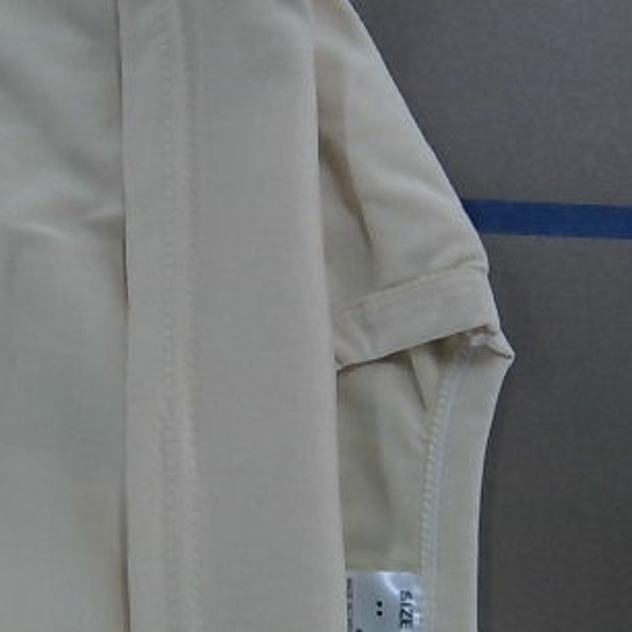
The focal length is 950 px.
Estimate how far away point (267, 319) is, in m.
0.28
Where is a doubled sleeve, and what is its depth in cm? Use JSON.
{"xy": [422, 354], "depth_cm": 27.4}
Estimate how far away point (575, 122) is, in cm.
28.2
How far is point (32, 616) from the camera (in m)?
0.27
